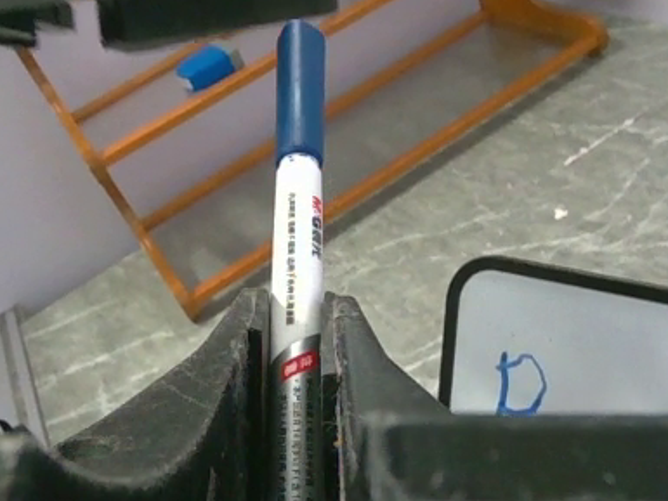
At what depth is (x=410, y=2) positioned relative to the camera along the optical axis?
32.99 inches

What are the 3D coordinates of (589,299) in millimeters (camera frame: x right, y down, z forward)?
(91, 17, 268)

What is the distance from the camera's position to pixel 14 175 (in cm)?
73.3

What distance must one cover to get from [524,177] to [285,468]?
0.566 metres

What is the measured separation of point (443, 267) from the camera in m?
0.600

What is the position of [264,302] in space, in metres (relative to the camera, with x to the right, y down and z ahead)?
(-0.013, 0.010, 0.142)

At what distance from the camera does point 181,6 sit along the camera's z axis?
21.9 cm

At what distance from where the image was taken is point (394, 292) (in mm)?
600

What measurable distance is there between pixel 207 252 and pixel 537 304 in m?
0.491

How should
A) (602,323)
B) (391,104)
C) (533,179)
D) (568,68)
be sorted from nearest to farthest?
(602,323) < (533,179) < (568,68) < (391,104)

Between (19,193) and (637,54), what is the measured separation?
625 millimetres

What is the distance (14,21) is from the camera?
7.46 inches

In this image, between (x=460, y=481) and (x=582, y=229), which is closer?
(x=460, y=481)

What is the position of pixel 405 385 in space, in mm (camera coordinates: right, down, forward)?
(9, 17, 98)

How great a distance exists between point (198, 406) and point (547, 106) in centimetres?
68.6

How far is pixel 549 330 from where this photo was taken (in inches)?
10.99

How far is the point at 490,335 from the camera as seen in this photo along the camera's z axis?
0.296m

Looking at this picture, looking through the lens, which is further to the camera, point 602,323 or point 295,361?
point 602,323

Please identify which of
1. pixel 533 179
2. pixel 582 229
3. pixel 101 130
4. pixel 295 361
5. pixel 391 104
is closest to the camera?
pixel 295 361

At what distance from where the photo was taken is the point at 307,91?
174 millimetres

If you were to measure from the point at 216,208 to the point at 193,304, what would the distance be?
15.9 centimetres

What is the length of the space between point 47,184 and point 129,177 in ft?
0.262

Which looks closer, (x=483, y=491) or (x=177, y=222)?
(x=483, y=491)
